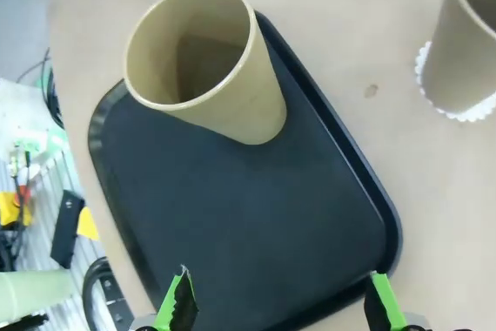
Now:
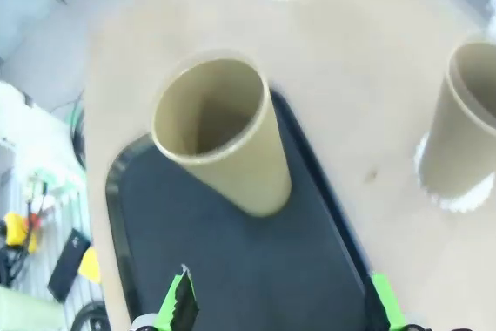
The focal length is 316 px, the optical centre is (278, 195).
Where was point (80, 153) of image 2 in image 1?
[57, 113]
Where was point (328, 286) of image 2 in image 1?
[338, 212]
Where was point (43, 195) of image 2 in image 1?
[28, 165]
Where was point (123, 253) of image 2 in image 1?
[119, 208]
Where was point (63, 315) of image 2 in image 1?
[72, 281]
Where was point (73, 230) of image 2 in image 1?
[64, 191]
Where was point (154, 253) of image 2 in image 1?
[151, 203]
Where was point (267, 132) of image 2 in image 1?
[256, 62]
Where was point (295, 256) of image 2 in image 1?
[300, 185]
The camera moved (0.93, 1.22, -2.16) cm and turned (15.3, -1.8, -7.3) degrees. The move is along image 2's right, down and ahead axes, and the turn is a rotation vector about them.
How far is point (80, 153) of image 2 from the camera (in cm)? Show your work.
Match in image 1: (57, 113)
Lens distortion: too large to triangulate
Depth by eye ≈ 58.5 cm
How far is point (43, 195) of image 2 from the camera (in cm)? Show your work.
Match in image 1: (28, 165)
Lens distortion: too large to triangulate
Depth by eye ≈ 56.7 cm
